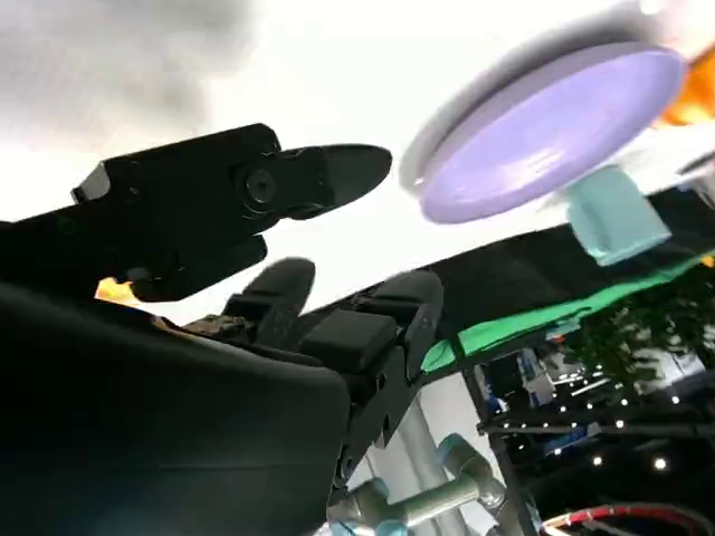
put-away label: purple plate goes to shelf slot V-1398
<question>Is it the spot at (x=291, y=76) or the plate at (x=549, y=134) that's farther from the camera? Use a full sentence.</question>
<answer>Between the plate at (x=549, y=134) and the spot at (x=291, y=76), the one that lies farther from the camera is the plate at (x=549, y=134).</answer>
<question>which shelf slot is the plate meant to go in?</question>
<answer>it's meant to go in slot V-1398.</answer>
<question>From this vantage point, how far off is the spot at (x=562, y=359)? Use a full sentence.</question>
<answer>The photo places the spot at (x=562, y=359) at a depth of 432.5 centimetres.</answer>
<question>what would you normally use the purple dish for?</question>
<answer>it's normally used for serving or holding food.</answer>
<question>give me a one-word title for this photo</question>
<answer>gripper</answer>
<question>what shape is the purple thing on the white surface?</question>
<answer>it's round, though it looks like an oval from this angle.</answer>
